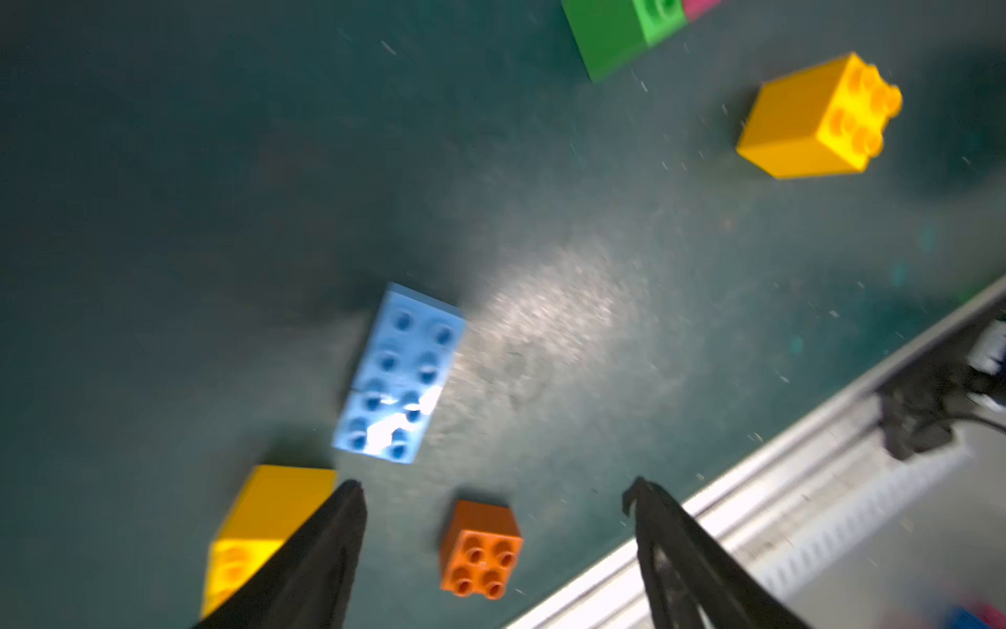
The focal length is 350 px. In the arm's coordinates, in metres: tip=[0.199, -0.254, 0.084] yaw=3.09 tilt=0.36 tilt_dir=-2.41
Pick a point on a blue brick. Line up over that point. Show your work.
Blue brick: pixel (403, 370)
Spot straight below the gripper: (458, 389)
Error right in the picture ≈ -0.023 m
Error up in the picture ≈ 0.018 m
Picture right, in the arm's axes = (cos(yaw), sin(yaw)) = (cos(3.09), sin(3.09)) = (-0.999, 0.052)
Picture up, in the arm's axes = (-sin(yaw), cos(yaw)) = (-0.052, -0.999)
Move = error right * picture right + error up * picture up = -0.023 * (-0.999, 0.052) + 0.018 * (-0.052, -0.999) = (0.022, -0.019) m
New position = tip + move = (0.199, -0.254) + (0.022, -0.019) = (0.221, -0.273) m
Length of the move = sqrt(0.022^2 + (-0.019)^2) = 0.029 m
Lined up already (within 0.02 m)? 0.029 >= 0.02, so no
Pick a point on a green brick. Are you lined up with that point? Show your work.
Green brick: pixel (616, 27)
Spot straight below the gripper: (458, 389)
Error right in the picture ≈ 0.055 m
Error up in the picture ≈ 0.132 m
Picture right, in the arm's axes = (cos(yaw), sin(yaw)) = (cos(3.09), sin(3.09)) = (-0.999, 0.052)
Picture up, in the arm's axes = (-sin(yaw), cos(yaw)) = (-0.052, -0.999)
Move = error right * picture right + error up * picture up = 0.055 * (-0.999, 0.052) + 0.132 * (-0.052, -0.999) = (-0.062, -0.129) m
New position = tip + move = (0.199, -0.254) + (-0.062, -0.129) = (0.137, -0.383) m
Length of the move = sqrt((-0.062)^2 + (-0.129)^2) = 0.143 m
Lined up (within 0.02 m)? 0.143 >= 0.02, so no
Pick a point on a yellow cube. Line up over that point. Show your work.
Yellow cube: pixel (822, 112)
Spot straight below the gripper: (458, 389)
Error right in the picture ≈ 0.142 m
Error up in the picture ≈ 0.109 m
Picture right, in the arm's axes = (cos(yaw), sin(yaw)) = (cos(3.09), sin(3.09)) = (-0.999, 0.052)
Picture up, in the arm's axes = (-sin(yaw), cos(yaw)) = (-0.052, -0.999)
Move = error right * picture right + error up * picture up = 0.142 * (-0.999, 0.052) + 0.109 * (-0.052, -0.999) = (-0.148, -0.102) m
New position = tip + move = (0.199, -0.254) + (-0.148, -0.102) = (0.051, -0.356) m
Length of the move = sqrt((-0.148)^2 + (-0.102)^2) = 0.180 m
Lined up already (within 0.02 m)? 0.180 >= 0.02, so no
